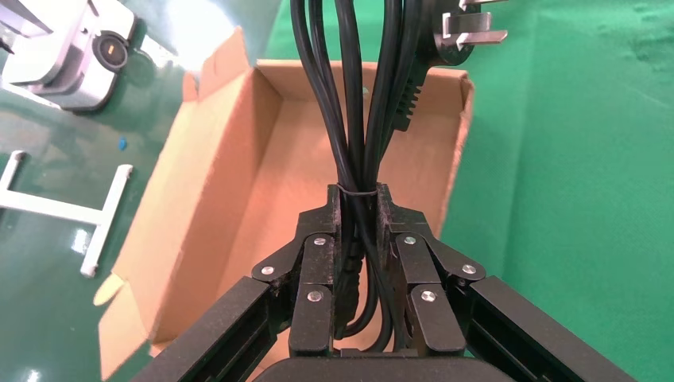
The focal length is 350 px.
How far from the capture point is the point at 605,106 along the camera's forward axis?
224mm

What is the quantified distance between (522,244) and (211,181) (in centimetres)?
23.3

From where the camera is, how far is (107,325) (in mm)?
335

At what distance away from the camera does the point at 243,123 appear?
300 mm

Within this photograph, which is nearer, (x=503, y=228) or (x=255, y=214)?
(x=503, y=228)

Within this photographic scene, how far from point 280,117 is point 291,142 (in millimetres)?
31

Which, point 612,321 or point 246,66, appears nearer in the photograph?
point 612,321

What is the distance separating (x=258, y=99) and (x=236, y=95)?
0.020m

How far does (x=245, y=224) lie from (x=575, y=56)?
0.935 ft

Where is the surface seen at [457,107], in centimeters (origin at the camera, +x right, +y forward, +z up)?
(8.5, 24.5, 6.3)

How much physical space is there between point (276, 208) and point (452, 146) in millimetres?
152

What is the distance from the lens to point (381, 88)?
13.6 centimetres

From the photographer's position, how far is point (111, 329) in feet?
1.050

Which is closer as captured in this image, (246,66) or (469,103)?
(469,103)

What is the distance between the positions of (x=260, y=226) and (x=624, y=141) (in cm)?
26.9

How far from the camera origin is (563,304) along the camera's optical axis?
203 mm

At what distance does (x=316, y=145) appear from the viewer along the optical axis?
302mm

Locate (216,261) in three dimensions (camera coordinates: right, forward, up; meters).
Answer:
(-0.103, 0.292, -0.056)

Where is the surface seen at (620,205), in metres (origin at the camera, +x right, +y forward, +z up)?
(0.169, 0.205, -0.006)

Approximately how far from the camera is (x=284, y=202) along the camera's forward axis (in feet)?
0.982

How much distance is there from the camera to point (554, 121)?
23.3 cm
